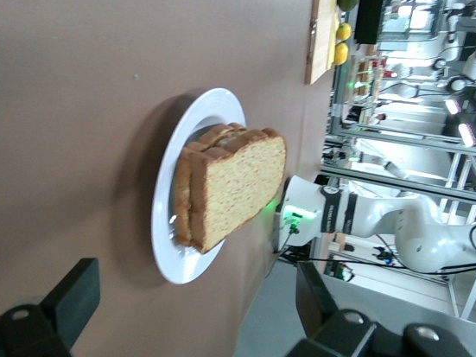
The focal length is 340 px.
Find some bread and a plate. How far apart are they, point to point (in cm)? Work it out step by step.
Bread: at (235, 164), depth ≈ 33.7 cm
Plate: at (180, 264), depth ≈ 35.5 cm
Gap in the image plane ≈ 12.0 cm
Depth gap = 35.5 - 33.7 = 1.8 cm
Total distance = √(gap in the image plane² + depth gap²) = √(12.0² + 1.8²) = 12.1 cm
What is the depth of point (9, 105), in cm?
19.0
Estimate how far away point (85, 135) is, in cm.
24.5
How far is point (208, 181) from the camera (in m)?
0.313
